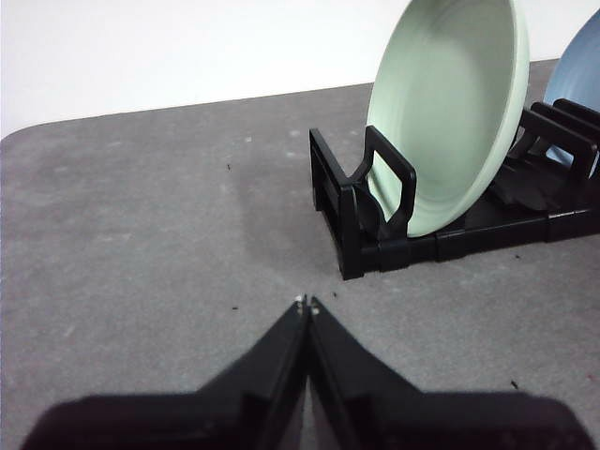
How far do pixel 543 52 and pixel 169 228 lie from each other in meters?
0.773

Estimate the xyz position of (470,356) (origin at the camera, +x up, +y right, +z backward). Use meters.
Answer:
(-0.081, 0.100, -0.263)

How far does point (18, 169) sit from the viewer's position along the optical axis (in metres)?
0.563

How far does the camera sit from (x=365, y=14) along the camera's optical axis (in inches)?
28.63

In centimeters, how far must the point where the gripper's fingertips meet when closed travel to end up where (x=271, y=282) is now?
20.7

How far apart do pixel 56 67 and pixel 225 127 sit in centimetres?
30.0

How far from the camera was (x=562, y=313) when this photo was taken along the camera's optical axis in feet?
0.932

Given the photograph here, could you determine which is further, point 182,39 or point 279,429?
point 182,39

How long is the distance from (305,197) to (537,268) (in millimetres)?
224

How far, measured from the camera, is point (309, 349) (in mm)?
111

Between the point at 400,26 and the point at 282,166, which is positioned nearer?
the point at 400,26

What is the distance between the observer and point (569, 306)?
289 mm

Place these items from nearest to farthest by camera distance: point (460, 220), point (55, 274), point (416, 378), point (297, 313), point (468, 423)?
point (468, 423)
point (297, 313)
point (416, 378)
point (460, 220)
point (55, 274)

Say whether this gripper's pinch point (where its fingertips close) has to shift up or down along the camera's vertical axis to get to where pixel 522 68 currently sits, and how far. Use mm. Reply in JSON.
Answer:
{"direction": "up", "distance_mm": 115}

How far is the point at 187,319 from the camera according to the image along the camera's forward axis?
0.310 metres

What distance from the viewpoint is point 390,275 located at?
13.13 inches

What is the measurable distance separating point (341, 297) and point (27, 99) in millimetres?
665

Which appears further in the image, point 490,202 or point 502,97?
point 490,202

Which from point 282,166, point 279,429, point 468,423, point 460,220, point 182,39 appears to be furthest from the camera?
point 182,39

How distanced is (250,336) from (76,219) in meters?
0.262

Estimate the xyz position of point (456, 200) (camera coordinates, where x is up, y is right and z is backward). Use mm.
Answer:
(17, 102, -292)

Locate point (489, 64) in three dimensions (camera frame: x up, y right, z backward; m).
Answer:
(0.107, 0.121, -0.284)

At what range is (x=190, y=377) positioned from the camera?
26.8 cm

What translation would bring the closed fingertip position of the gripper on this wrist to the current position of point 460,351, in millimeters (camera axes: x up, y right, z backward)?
(-52, 96, -135)

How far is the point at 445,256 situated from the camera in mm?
339

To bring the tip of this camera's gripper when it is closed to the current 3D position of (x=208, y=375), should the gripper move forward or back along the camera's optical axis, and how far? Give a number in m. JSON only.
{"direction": "forward", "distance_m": 0.135}

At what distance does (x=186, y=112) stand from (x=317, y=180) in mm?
393
